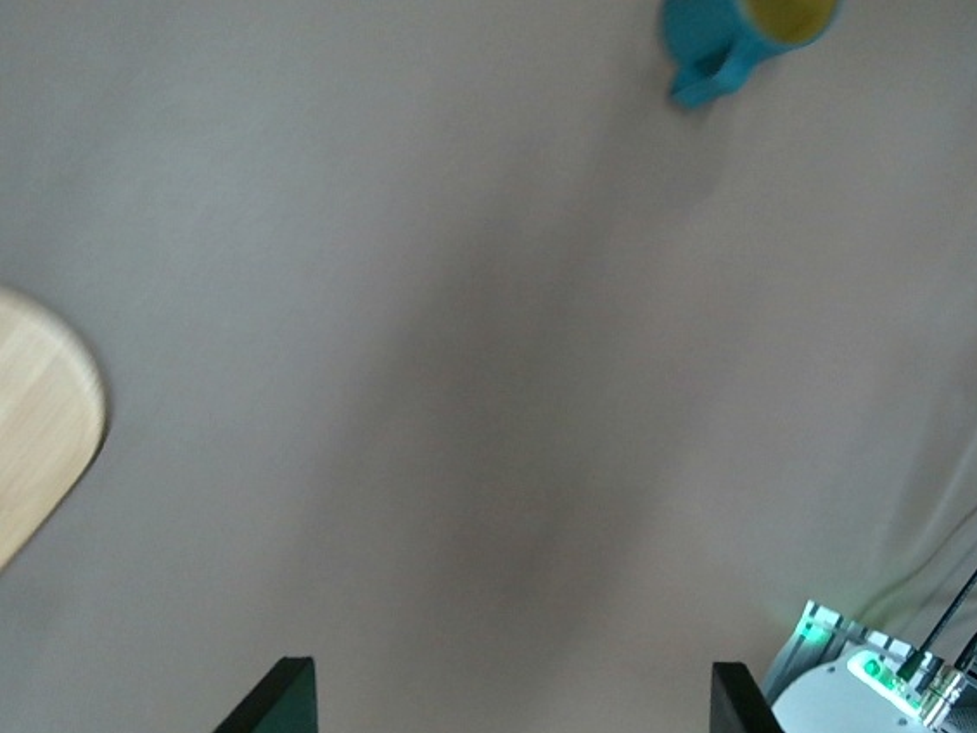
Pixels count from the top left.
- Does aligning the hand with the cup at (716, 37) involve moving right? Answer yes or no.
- yes
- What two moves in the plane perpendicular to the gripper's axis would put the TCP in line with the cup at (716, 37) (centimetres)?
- right 11.0 centimetres and up 28.2 centimetres
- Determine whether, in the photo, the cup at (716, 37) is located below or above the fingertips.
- above
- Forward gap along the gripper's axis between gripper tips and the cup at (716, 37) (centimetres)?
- 28.3 centimetres
